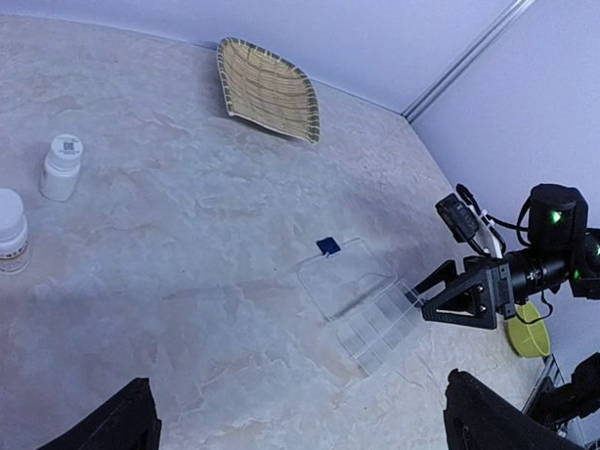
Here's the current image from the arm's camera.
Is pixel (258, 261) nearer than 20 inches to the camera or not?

Yes.

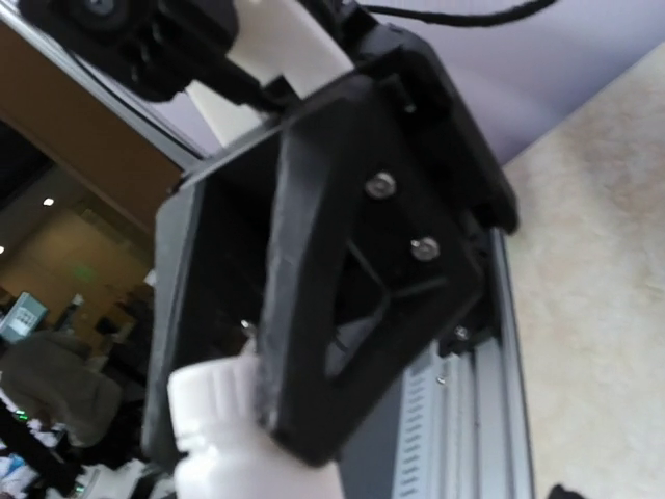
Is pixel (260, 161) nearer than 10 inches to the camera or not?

Yes.

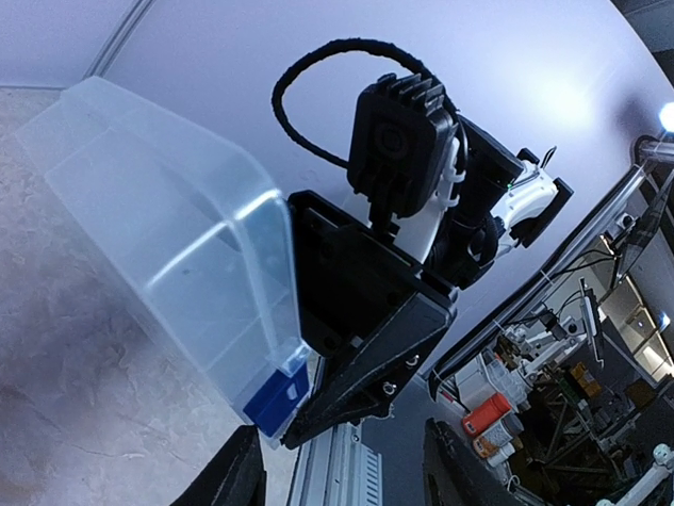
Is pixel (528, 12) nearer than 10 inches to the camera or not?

No.

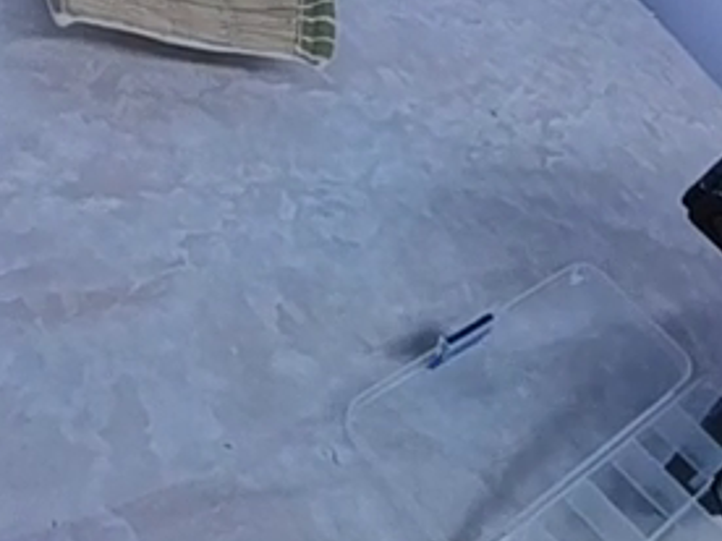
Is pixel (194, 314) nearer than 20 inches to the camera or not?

Yes.

